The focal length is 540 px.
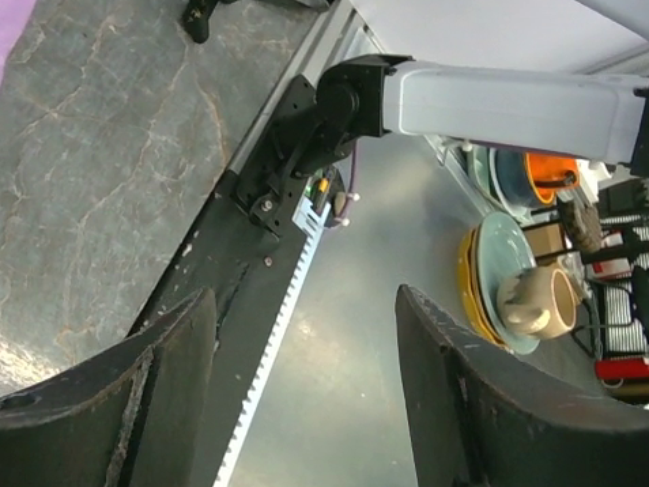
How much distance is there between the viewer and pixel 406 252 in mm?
707

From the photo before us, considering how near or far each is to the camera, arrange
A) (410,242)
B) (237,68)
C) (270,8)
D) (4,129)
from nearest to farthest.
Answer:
1. (4,129)
2. (237,68)
3. (270,8)
4. (410,242)

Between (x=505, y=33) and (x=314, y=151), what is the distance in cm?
39.1

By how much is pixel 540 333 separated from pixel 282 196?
0.430 meters

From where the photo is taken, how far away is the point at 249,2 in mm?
578

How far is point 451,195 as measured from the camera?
847 mm

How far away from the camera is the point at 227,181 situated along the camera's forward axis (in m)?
0.495

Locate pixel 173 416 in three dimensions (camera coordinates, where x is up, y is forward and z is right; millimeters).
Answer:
(-34, 104, -29)

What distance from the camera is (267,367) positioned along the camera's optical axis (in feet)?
1.576

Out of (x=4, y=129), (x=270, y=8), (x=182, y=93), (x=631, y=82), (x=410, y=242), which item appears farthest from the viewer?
(x=410, y=242)

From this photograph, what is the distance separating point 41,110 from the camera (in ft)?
1.222

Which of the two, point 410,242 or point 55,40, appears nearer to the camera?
point 55,40

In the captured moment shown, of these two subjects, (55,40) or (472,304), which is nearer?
(55,40)

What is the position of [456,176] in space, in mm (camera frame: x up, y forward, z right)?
(111, 877, 216)

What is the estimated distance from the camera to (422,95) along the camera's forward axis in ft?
1.423

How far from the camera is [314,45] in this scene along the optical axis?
65.7cm

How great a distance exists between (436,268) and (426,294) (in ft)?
0.174

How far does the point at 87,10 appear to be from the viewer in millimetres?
418

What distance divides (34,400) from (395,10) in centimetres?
76.8

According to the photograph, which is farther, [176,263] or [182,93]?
[182,93]

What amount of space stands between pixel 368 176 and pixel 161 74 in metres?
0.301

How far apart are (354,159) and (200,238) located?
26.0cm

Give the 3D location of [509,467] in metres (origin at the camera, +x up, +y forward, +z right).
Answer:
(-0.027, 0.066, 0.023)
